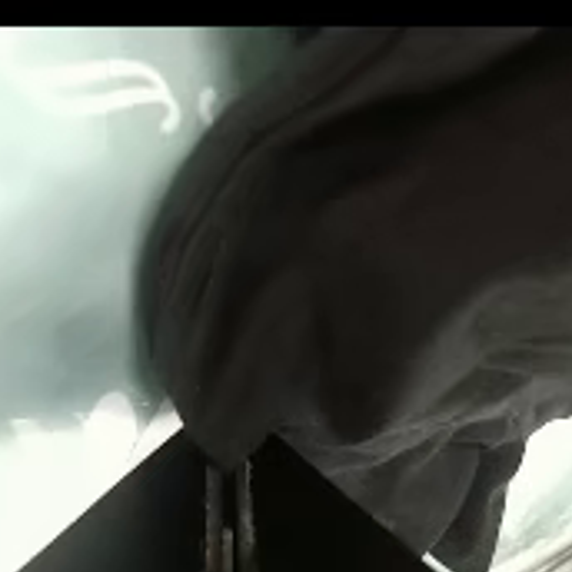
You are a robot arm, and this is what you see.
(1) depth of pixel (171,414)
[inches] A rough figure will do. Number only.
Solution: 7
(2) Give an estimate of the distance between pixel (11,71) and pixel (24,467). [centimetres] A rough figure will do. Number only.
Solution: 8
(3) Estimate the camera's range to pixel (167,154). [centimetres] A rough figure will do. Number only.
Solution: 13
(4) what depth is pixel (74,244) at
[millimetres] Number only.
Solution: 124
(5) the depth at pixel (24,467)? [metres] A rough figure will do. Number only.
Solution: 0.15
